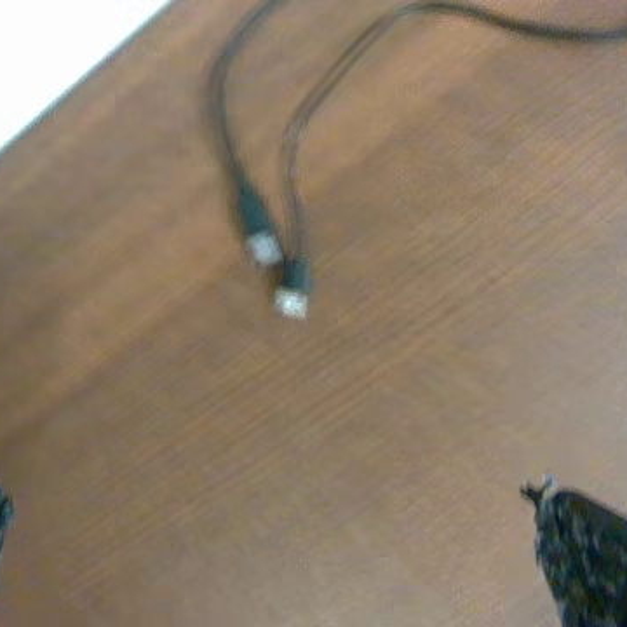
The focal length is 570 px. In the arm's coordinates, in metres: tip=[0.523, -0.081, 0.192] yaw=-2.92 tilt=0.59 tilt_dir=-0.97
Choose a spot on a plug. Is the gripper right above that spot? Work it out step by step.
Plug: at (291, 293)
Going straight down, the gripper lands at: (373, 414)
Gap right in the image ~ -0.042 m
Gap up in the image ~ 0.061 m
Image right, in the arm's axes = (cos(yaw), sin(yaw)) = (cos(-2.92), sin(-2.92)) = (-0.976, -0.220)
Image up, in the arm's axes = (-sin(yaw), cos(yaw)) = (0.220, -0.976)
Move = gap right * image right + gap up * image up = -0.042 * (-0.976, -0.220) + 0.061 * (0.220, -0.976) = (0.054, -0.050) m
Target = tip + move = (0.523, -0.081) + (0.054, -0.050) = (0.577, -0.131) m
Length of the move = sqrt(0.054**2 + (-0.050)**2) = 0.074 m
Lined up (within 0.02 m)? 0.074 >= 0.02, so no
